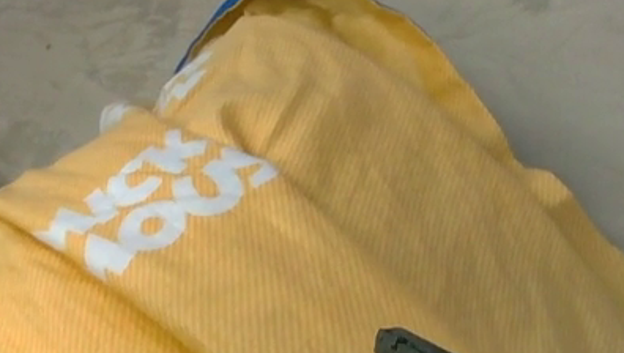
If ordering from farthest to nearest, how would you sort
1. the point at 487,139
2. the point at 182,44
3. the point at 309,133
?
the point at 182,44 → the point at 487,139 → the point at 309,133

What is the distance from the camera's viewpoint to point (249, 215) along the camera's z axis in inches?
9.43

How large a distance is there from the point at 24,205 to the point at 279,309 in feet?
0.406

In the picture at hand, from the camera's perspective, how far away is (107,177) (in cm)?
26.5

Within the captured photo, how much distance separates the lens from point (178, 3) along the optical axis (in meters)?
0.565

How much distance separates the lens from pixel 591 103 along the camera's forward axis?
0.419 metres

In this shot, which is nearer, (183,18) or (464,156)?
(464,156)

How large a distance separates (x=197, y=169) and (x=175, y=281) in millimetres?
51

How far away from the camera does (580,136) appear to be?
0.410 metres

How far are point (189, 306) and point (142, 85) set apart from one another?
13.65 inches

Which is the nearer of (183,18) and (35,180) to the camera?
(35,180)

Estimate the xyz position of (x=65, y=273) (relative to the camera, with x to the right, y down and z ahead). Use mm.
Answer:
(-90, 35, 238)

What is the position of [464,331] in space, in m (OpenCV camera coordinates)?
(0.051, 0.053, 0.244)

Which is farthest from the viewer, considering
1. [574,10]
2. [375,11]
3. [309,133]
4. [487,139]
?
[574,10]

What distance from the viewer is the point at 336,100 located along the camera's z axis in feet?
0.965

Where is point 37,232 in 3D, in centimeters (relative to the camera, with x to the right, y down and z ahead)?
(-10.7, 2.2, 25.3)

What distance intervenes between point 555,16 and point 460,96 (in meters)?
0.154

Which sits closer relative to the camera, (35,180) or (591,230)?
(35,180)

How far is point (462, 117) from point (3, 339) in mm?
220

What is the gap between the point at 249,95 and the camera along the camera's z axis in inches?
11.50

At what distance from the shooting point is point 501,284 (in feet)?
0.879

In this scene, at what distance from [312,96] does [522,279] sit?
10.8 cm

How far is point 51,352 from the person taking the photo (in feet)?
0.715
